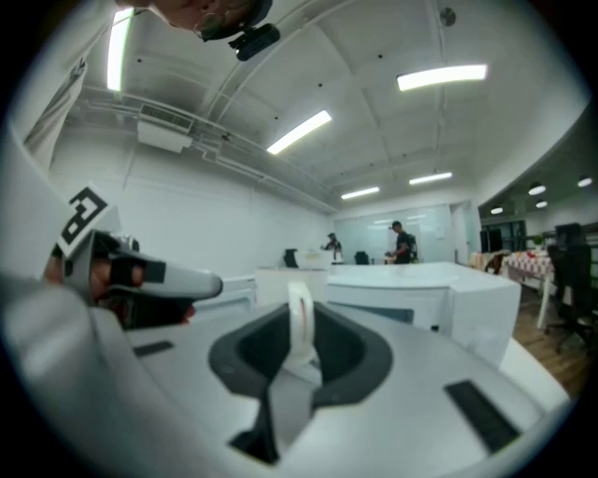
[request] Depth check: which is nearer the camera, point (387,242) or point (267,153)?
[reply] point (267,153)
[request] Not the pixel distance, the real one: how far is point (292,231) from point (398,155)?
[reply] approximately 400 cm
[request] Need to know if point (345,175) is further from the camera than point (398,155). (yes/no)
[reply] yes
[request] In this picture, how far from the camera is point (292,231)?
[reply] approximately 440 cm
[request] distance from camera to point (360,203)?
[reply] approximately 541 cm
